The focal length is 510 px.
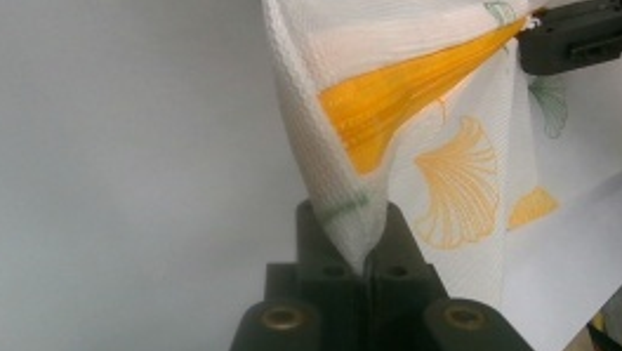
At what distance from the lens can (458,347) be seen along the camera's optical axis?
2.54 inches

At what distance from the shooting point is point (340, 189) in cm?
10.2

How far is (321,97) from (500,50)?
16.4 centimetres

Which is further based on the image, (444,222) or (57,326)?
(444,222)

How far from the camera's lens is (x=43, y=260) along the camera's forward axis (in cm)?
14.1

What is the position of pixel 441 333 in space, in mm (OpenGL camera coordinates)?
(17, -21, -68)

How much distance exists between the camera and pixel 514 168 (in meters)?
0.263

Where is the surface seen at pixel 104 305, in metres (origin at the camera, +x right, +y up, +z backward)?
(-0.061, -0.038, -0.147)

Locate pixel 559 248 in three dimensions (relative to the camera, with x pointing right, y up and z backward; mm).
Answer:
(133, -39, -276)

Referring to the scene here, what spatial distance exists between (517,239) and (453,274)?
0.065 meters

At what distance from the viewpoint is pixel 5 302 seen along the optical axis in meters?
0.134

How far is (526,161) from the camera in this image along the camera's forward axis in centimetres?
27.0

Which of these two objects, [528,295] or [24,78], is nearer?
[24,78]

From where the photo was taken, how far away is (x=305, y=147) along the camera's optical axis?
10.8 cm

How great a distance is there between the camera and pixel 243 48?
7.44 inches

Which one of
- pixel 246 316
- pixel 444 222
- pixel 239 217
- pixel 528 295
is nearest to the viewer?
pixel 246 316

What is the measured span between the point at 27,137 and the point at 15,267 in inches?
1.45

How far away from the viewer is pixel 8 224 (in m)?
0.138

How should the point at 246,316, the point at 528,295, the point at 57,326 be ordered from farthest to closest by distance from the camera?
the point at 528,295, the point at 57,326, the point at 246,316

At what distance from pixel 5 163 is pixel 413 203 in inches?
5.78

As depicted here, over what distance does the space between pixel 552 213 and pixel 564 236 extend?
0.051 ft

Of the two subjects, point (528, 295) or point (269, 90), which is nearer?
point (269, 90)

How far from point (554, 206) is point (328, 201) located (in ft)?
0.720
